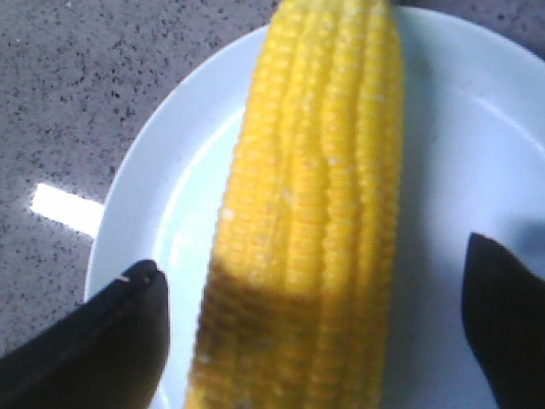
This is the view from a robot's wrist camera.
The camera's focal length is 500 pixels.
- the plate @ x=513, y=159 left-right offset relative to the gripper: 5.4 centimetres right
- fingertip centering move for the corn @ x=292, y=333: 0.6 centimetres left; 0.5 centimetres down
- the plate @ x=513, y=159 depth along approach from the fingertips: 3.4 centimetres
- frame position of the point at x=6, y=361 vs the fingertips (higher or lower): lower
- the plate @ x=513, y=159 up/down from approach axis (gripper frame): 2.0 centimetres up
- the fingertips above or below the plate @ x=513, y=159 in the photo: below
